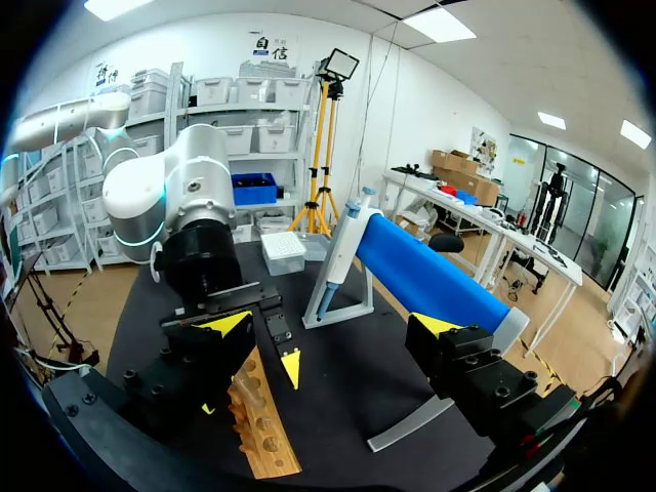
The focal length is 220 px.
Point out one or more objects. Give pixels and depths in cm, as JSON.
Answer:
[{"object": "pipette", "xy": [346, 231], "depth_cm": 28.8}]

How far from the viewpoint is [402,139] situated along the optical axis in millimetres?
2658

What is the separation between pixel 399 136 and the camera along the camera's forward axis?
2617mm

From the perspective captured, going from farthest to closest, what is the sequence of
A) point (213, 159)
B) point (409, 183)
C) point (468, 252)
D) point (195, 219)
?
point (468, 252)
point (409, 183)
point (213, 159)
point (195, 219)

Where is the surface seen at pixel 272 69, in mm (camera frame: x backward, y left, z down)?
(-1640, 617, -1739)

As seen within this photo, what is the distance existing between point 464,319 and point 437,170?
341.2 cm

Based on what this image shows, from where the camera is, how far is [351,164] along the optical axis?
2.528 m

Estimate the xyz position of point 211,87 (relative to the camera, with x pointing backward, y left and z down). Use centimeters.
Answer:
(-114.7, 91.8, -115.3)

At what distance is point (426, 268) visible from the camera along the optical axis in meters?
0.205

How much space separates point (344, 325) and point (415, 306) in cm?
26.8

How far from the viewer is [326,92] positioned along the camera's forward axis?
138.4 cm

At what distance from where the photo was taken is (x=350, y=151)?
2443 millimetres

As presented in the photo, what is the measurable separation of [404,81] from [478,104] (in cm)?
197.3

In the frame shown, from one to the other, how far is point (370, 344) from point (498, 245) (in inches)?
64.11

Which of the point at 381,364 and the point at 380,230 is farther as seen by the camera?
the point at 381,364

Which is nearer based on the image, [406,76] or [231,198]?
[231,198]

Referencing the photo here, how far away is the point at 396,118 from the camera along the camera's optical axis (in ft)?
8.103

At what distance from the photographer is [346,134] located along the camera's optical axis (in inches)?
91.74
